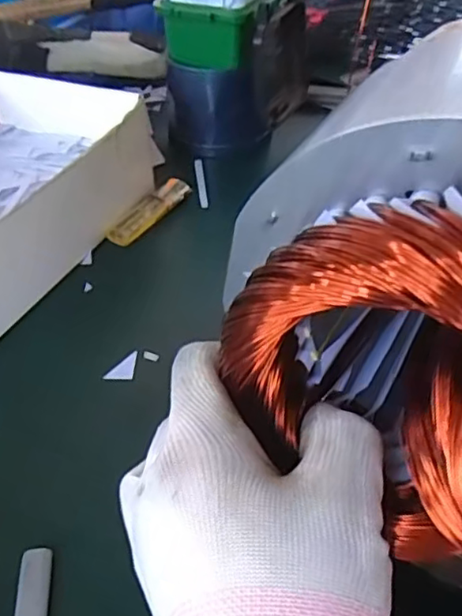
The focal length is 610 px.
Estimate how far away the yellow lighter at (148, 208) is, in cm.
48.5
